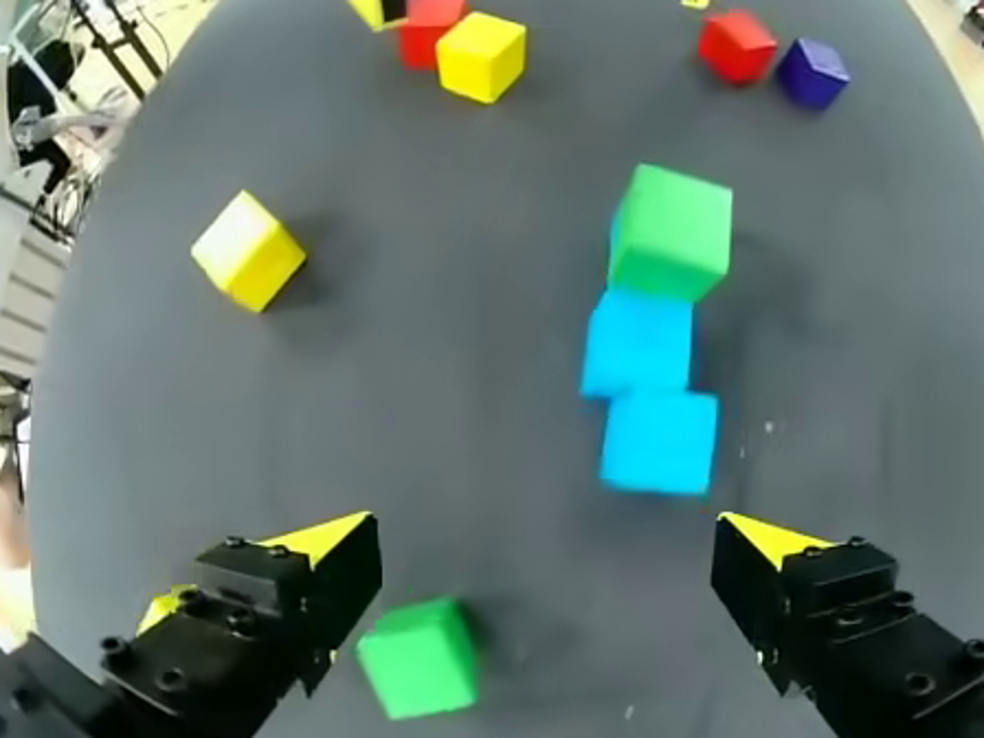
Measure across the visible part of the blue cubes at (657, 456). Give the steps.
Real size ≈ 3.1 cm
Edges: (655, 491), (663, 392)
Size in the image = √((663 − 655)² + (491 − 392)²) = 99 px
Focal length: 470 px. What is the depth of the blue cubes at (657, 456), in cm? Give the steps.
Distance = focal length × real size ÷ size in the image = 470 × 3.1 ÷ 99 = 14.7 cm
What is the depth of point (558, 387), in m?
0.170
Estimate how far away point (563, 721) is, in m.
0.140
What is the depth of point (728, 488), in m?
0.168
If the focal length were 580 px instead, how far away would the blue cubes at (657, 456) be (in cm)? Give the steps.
Distance = focal length × real size ÷ size in the image = 580 × 3.1 ÷ 99 = 18.2 cm
